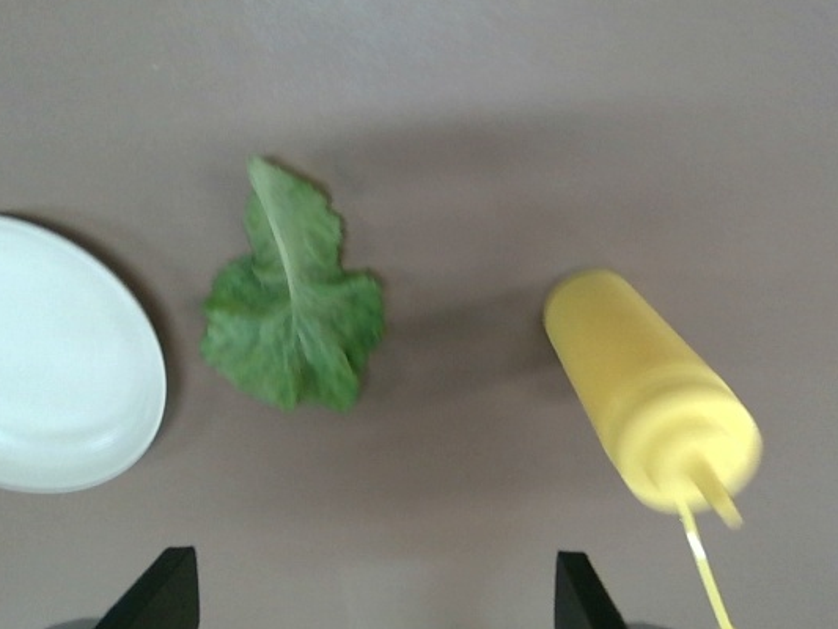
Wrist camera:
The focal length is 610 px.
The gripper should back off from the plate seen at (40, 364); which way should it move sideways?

Right

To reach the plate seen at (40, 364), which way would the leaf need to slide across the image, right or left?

Left

